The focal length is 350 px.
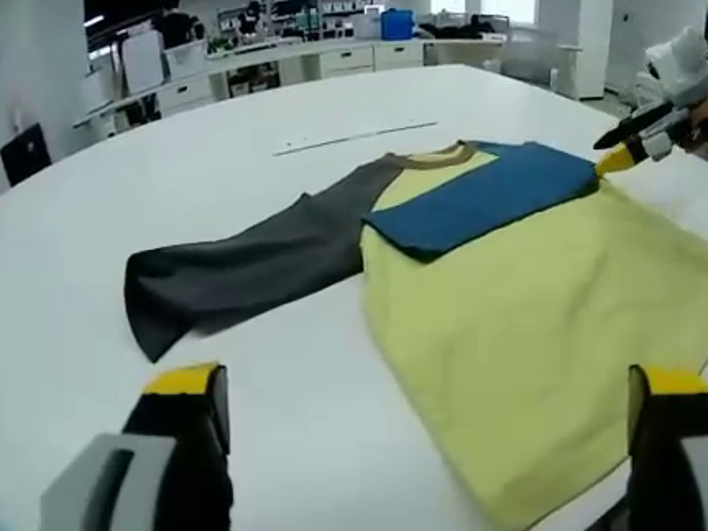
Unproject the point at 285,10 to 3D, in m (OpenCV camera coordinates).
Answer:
(-1.465, -4.332, 4.825)

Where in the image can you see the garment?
[539, 314]

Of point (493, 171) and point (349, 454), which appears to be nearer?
point (349, 454)

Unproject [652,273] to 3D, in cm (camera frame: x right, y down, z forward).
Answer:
(26.8, 1.7, 23.0)

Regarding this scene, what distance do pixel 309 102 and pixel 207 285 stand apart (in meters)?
0.625

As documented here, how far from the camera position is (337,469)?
0.172 metres

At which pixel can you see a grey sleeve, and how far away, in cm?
[235,273], 30.2 cm

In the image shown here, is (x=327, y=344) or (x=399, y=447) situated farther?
(x=327, y=344)

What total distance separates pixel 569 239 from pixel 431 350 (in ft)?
0.603

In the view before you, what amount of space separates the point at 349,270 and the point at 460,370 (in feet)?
0.425

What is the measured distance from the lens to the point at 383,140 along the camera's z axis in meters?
0.525

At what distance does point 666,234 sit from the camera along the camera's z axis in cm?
26.1

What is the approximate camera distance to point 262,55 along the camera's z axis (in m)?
2.249

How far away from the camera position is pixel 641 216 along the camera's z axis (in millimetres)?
292

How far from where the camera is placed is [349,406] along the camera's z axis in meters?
0.203

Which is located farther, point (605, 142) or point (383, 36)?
point (383, 36)

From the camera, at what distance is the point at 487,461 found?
0.523 feet

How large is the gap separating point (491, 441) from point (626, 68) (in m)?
5.646

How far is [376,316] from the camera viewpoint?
254 millimetres
